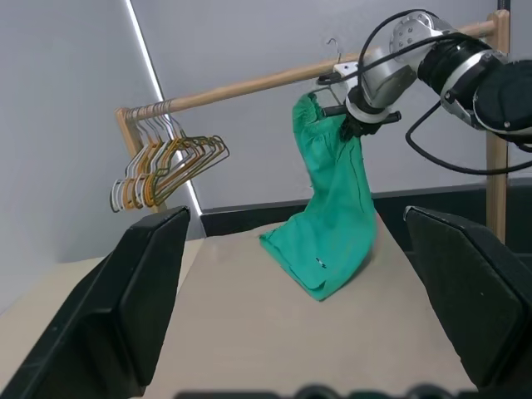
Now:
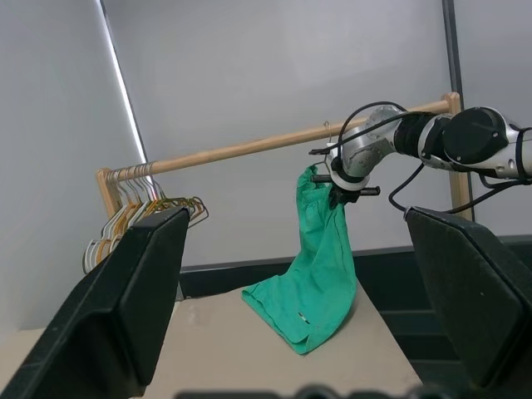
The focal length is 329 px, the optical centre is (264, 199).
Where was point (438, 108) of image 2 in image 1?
[481, 30]
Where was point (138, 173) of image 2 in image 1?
[157, 111]
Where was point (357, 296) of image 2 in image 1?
[379, 236]
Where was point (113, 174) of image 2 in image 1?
[132, 112]
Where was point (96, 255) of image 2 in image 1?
[122, 194]
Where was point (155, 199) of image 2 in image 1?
[175, 137]
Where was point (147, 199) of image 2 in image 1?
[167, 138]
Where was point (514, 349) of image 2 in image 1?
on the gripper
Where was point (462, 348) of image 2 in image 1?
on the gripper
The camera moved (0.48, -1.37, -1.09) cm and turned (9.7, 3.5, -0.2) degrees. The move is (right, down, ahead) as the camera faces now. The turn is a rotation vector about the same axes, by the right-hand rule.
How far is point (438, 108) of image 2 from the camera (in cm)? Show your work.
Match in image 1: (481, 30)
Lens distortion: too large to triangulate
Depth ≈ 58.1 cm
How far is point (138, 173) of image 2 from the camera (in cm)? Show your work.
Match in image 1: (157, 111)
Lens distortion: small
Without the rotation = (157, 111) rotated by (-9.7, -3.5, 0.2) degrees = (138, 167)
Parallax in y = 167 - 173 = -6 px, too small to triangulate
Depth ≈ 73.0 cm
